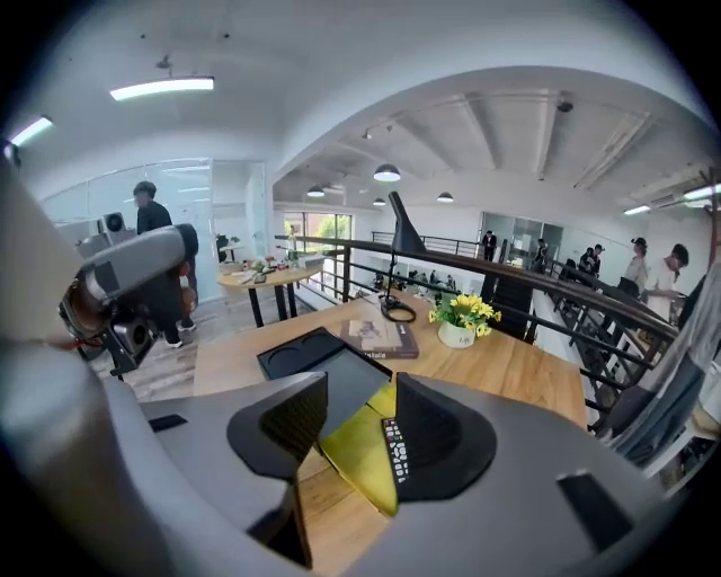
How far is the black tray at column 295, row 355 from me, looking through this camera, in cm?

Looks like 37.5 cm.

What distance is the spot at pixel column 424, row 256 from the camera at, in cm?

Depth: 106.9 cm.

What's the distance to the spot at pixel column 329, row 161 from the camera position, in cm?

The depth is 416.3 cm.

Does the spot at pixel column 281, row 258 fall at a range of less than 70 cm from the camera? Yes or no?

No.

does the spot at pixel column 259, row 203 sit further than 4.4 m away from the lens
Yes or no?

No.

